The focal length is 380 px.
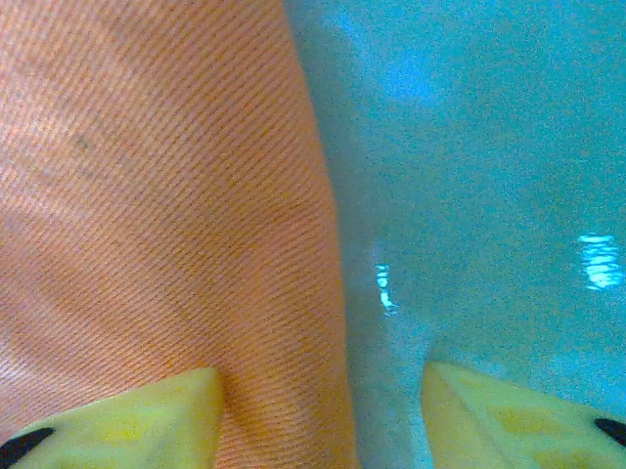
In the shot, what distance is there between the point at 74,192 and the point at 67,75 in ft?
0.09

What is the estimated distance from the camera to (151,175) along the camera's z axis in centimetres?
8.4

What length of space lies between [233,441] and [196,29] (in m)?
0.10

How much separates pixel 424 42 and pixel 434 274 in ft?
0.15

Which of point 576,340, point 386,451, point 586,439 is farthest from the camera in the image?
point 386,451

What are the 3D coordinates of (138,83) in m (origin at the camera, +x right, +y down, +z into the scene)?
(-0.036, -0.031, 0.077)

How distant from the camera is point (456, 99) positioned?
7.1 centimetres

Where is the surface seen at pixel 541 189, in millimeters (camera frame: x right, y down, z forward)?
(43, -9, 72)

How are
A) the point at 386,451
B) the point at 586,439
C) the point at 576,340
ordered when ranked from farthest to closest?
the point at 386,451 → the point at 576,340 → the point at 586,439

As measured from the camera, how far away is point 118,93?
0.08m

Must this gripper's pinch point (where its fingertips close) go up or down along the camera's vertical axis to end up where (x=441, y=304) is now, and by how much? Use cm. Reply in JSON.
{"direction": "up", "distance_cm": 2.0}

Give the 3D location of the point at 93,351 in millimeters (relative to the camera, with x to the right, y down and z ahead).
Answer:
(-62, 32, 104)

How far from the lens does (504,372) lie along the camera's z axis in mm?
90

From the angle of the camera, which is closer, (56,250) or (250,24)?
(250,24)

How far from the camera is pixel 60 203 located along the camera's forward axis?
0.302 feet

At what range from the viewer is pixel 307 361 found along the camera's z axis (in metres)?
0.09

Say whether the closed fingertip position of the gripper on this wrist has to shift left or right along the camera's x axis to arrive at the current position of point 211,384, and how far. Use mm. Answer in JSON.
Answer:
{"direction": "left", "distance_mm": 25}

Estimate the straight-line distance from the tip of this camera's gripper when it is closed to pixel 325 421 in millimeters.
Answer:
11

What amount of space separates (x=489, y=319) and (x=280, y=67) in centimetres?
7.0

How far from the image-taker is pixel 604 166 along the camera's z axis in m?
0.07

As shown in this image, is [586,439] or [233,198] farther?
[233,198]

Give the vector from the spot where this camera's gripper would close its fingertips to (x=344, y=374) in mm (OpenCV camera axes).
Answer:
(6, 0, 8)

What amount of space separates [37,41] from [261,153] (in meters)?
0.05

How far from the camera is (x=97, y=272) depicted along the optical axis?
9.6cm

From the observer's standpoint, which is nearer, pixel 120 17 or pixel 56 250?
pixel 120 17

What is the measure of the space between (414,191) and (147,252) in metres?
0.06

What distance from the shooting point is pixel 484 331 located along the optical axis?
0.09m
